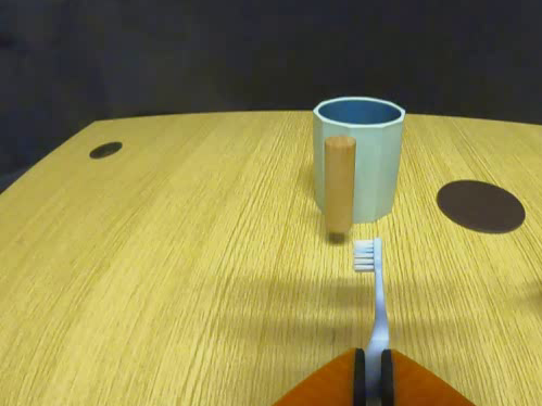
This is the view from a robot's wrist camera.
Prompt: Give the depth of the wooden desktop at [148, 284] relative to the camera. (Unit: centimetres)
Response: Roughly 27.6cm.

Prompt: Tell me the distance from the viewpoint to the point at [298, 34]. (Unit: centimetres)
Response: Roughly 46.2cm.

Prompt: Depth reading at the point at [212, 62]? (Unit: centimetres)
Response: Roughly 52.9cm.

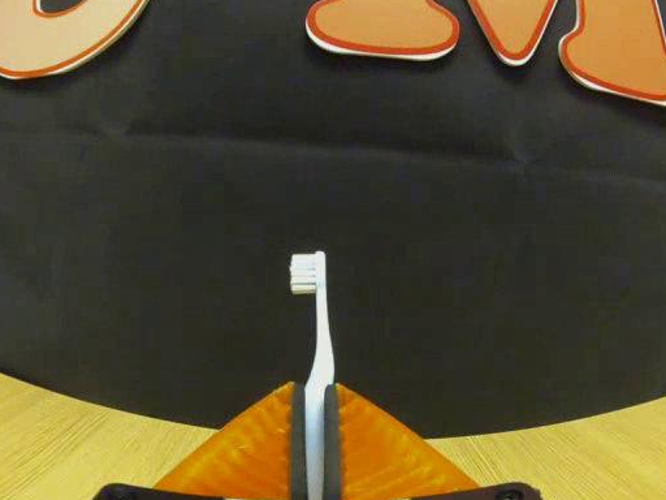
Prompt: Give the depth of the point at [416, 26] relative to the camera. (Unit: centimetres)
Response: Roughly 27.9cm.

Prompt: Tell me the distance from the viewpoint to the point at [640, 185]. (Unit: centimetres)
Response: Roughly 32.0cm.

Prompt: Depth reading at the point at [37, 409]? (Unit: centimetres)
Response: Roughly 34.6cm.

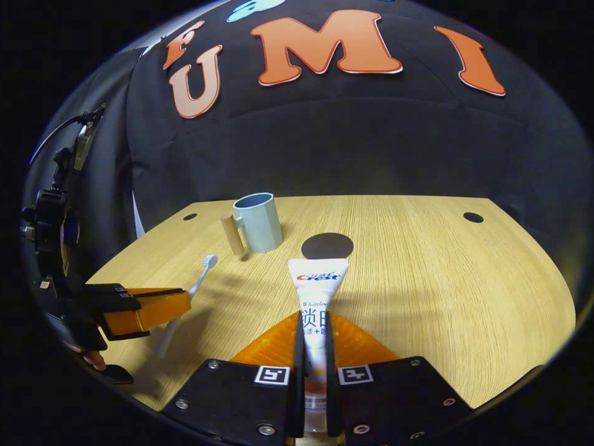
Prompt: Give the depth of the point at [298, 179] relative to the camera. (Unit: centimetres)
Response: Roughly 56.3cm.

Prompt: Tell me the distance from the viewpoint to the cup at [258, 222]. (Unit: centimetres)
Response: Roughly 31.9cm.

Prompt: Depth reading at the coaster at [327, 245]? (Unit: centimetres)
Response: Roughly 33.7cm.

